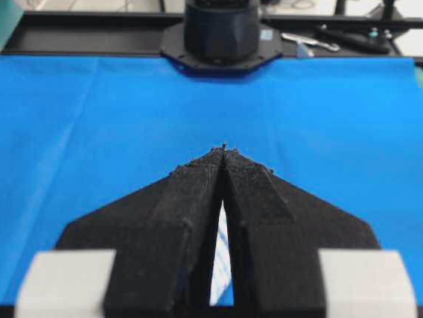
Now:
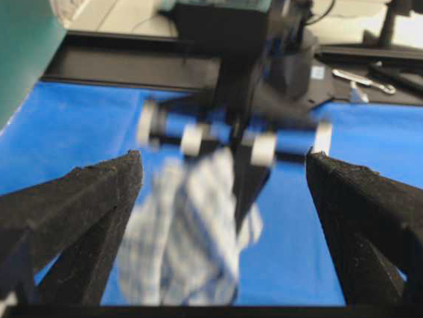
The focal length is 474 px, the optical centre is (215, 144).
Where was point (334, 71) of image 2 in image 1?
[282, 34]
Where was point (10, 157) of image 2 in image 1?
out of view
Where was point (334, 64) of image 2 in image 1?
[282, 29]
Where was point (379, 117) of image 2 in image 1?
[324, 69]
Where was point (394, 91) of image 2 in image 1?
[338, 48]
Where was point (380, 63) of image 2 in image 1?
[324, 25]
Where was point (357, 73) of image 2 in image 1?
[303, 35]
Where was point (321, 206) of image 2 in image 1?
on the gripper
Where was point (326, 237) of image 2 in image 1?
on the gripper
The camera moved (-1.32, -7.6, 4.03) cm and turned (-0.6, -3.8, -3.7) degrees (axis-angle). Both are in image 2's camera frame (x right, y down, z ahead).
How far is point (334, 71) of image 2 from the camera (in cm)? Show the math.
Match in image 1: (282, 34)
Lens distortion: small
Corrected for the turn = (282, 34) rotated by (0.6, 3.8, 3.7) degrees = (322, 33)
Shift in y = 33 - 71 = -38 px
Pixels from centre = 33 - 144 = -111 px
Depth = (focal length * move down - pixels from centre * move ahead) / shift = (474 * (-7.6) - (-111) * 4.03) / (-38) = (-3602.4 - (-447.33)) / (-38) = -3155.07 / (-38) = 83.0 cm
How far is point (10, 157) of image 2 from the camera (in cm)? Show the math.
Match in image 1: out of view, so can't triangulate
Estimated depth ~ 62.2 cm
